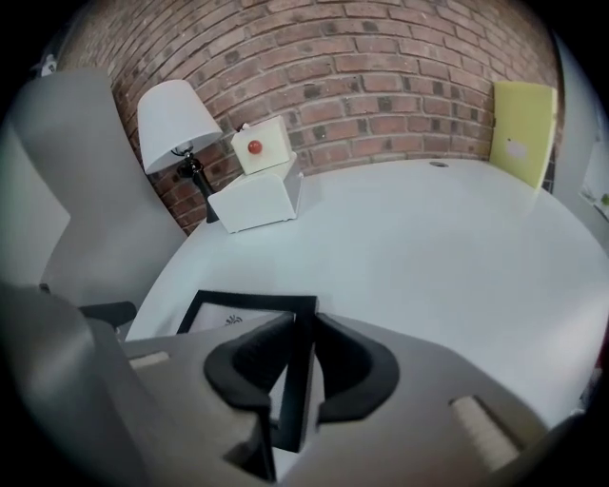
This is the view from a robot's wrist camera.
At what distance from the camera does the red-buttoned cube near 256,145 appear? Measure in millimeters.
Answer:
About 254 millimetres.
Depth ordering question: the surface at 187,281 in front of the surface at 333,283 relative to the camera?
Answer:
nope
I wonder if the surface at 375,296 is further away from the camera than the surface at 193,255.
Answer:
nope
